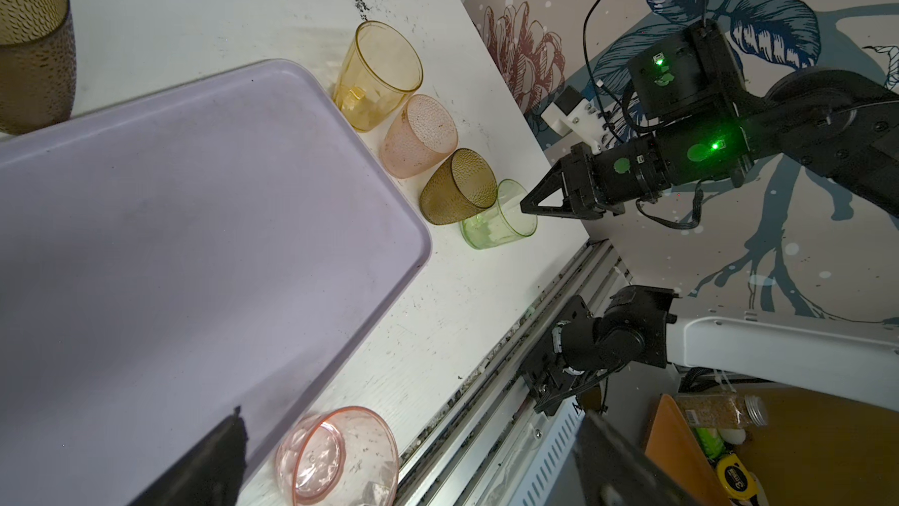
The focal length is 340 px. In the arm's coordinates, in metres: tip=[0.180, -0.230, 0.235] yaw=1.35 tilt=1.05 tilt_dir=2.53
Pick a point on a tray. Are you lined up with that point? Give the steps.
Tray: pixel (201, 241)
Going straight down, the gripper lands at: (244, 425)
Gap right in the picture ≈ -0.059 m
Gap up in the picture ≈ 0.128 m
Picture right, in the arm's axes = (cos(yaw), sin(yaw)) = (cos(1.35), sin(1.35)) = (0.219, 0.976)
Picture up, in the arm's axes = (-sin(yaw), cos(yaw)) = (-0.976, 0.219)
Move = gap right × picture right + gap up × picture up = -0.059 × (0.219, 0.976) + 0.128 × (-0.976, 0.219) = (-0.138, -0.030) m
Goal = tip + move = (0.180, -0.230) + (-0.138, -0.030) = (0.042, -0.260) m
Length of the move = √((-0.138)² + (-0.030)²) = 0.141 m
Lined up (within 0.02 m)? 0.141 ≥ 0.02, so no
